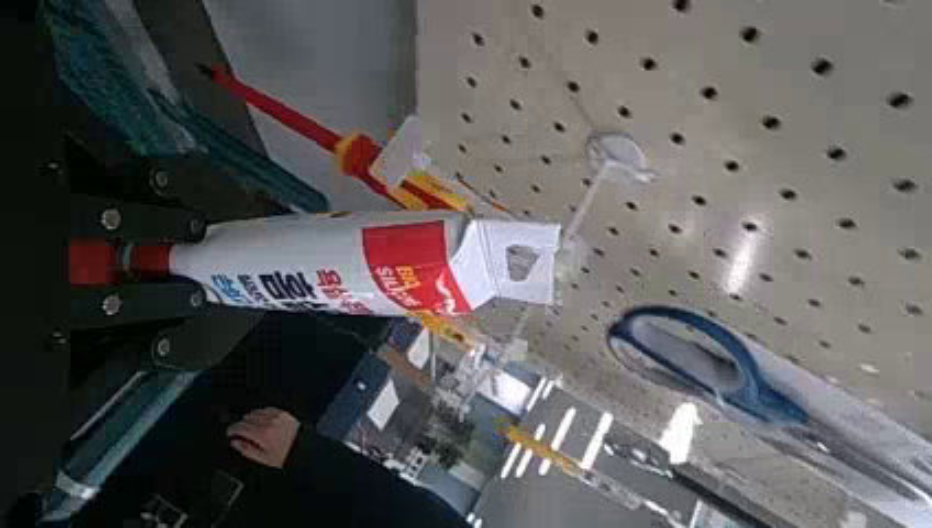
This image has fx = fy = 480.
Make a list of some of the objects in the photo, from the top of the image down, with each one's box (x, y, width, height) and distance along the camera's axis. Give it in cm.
white pegboard: [418, 0, 514, 526], 22.9 cm
red and yellow screwdriver: [198, 64, 275, 147], 24.2 cm
white pegboard hook: [563, 132, 92, 108], 26.0 cm
blue-handled scissors: [607, 306, 325, 202], 20.6 cm

